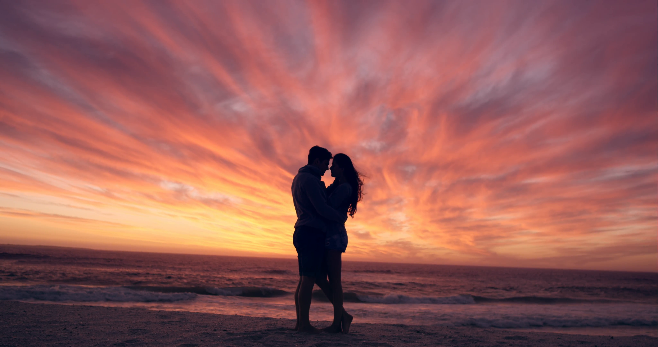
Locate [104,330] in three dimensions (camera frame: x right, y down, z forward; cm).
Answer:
(-252, 175, 383)

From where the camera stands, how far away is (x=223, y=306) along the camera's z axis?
1022 centimetres

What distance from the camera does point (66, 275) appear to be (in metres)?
18.7

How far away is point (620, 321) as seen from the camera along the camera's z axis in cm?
1110

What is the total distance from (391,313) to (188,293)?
7.00 metres

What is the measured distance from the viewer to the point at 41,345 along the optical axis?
2965 mm

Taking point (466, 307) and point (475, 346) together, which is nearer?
point (475, 346)

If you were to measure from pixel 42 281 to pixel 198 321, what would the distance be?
16.5 m

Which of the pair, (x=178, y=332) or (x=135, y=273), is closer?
(x=178, y=332)

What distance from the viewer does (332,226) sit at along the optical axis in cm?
366

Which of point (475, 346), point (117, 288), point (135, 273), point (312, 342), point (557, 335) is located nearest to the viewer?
point (312, 342)

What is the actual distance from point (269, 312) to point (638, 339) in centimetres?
785

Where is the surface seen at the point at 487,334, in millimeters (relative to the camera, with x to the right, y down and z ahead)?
(2403, 2442, 5203)

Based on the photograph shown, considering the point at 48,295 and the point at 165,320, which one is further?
the point at 48,295

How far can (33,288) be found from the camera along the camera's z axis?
9.91 meters

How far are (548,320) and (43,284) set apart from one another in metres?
18.7

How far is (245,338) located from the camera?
3.47 m

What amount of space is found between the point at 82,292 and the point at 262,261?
62.3 meters

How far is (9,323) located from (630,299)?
103 ft

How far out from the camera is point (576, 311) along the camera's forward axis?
1325 cm

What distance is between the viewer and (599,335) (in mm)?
8602

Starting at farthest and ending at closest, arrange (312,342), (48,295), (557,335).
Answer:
(48,295)
(557,335)
(312,342)

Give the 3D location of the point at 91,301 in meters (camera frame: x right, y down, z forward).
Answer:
(-6.74, 3.64, 9.71)
